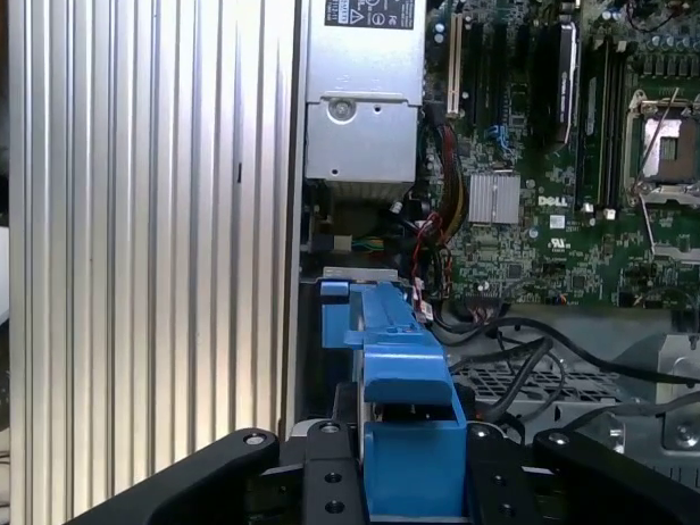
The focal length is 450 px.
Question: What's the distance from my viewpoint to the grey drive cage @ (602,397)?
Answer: 336 mm or so.

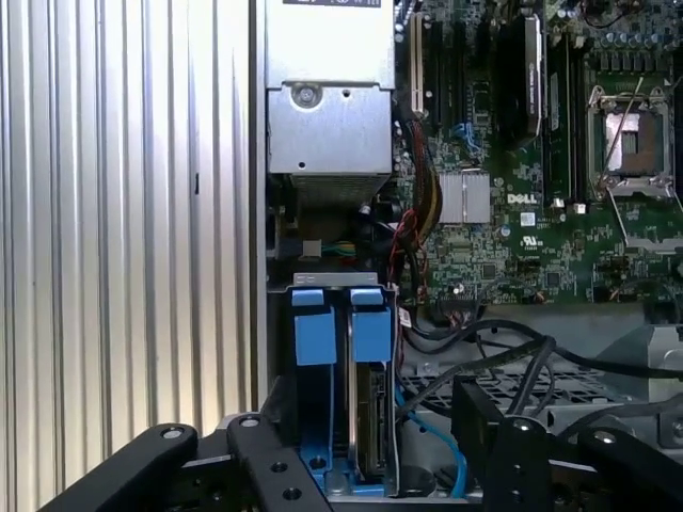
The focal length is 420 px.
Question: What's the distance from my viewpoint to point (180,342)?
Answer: 366 mm or so.

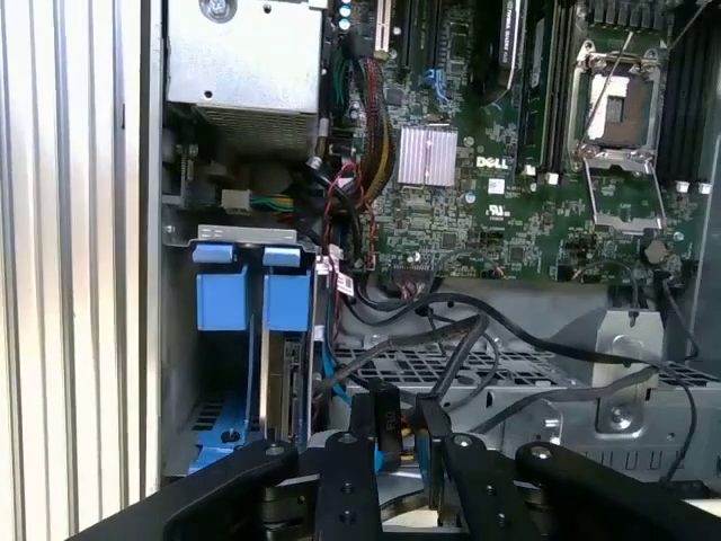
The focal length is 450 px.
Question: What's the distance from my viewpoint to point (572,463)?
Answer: 98 mm or so.

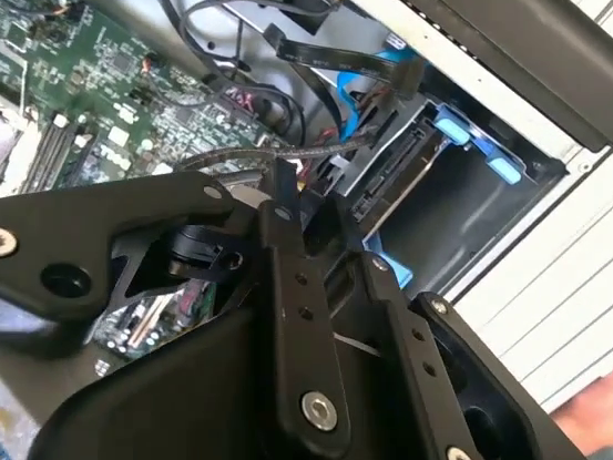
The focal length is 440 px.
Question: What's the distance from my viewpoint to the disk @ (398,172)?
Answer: 212 mm or so.

